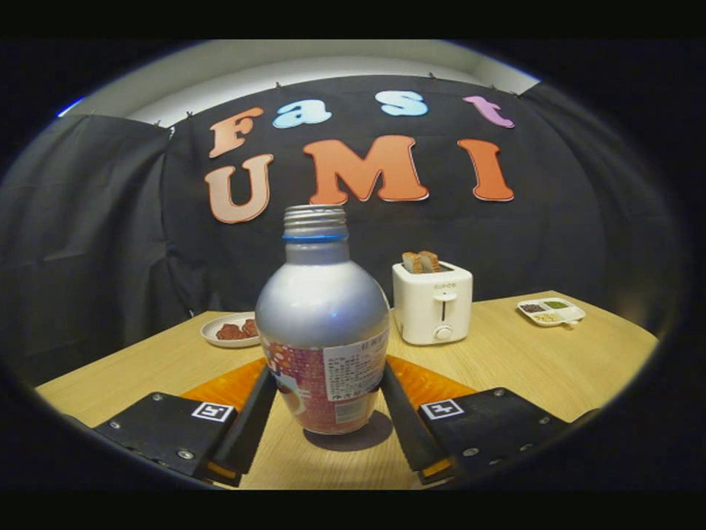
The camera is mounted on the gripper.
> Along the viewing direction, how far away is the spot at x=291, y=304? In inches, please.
Depth: 4 inches.
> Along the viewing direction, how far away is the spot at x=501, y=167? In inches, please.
Depth: 26 inches.
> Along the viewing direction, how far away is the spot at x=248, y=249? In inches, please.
Depth: 36 inches.
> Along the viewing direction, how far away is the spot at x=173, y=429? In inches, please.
Depth: 2 inches.
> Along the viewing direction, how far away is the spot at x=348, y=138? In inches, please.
Depth: 29 inches.
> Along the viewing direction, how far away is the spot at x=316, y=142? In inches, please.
Depth: 30 inches.
